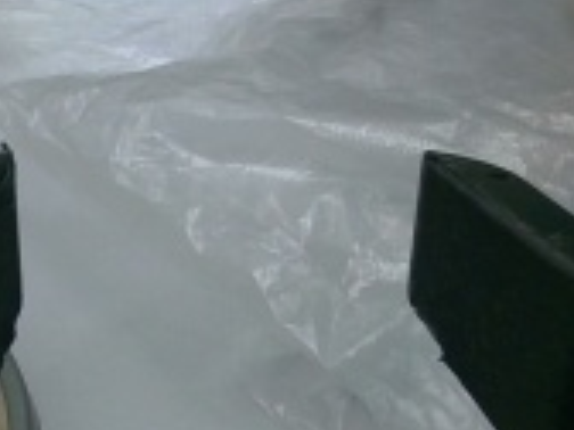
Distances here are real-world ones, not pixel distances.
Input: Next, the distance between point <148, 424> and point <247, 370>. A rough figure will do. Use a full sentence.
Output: A straight line from point <148, 424> to point <247, 370> would be 4 cm long.
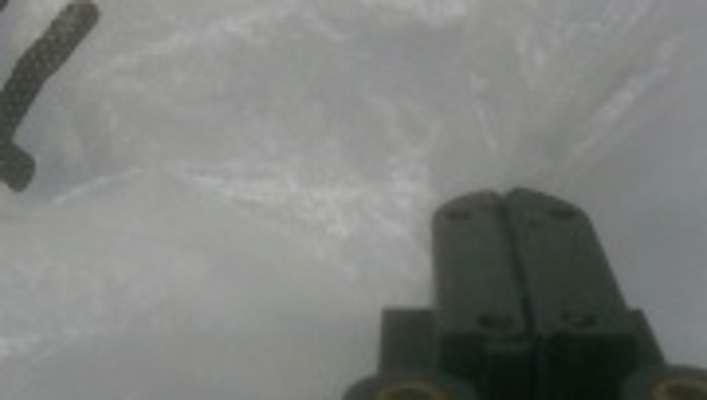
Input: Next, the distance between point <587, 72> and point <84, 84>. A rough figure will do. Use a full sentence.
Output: A straight line from point <587, 72> to point <84, 84> would be 8 cm long.
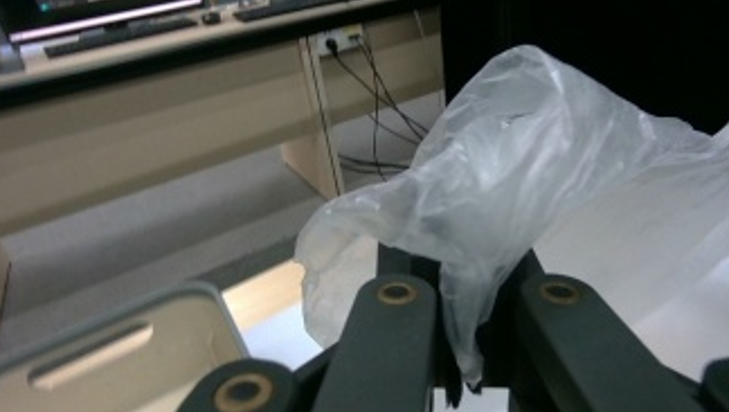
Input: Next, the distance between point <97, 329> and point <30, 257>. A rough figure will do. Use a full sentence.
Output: A straight line from point <97, 329> to point <30, 257> would be 199 cm long.
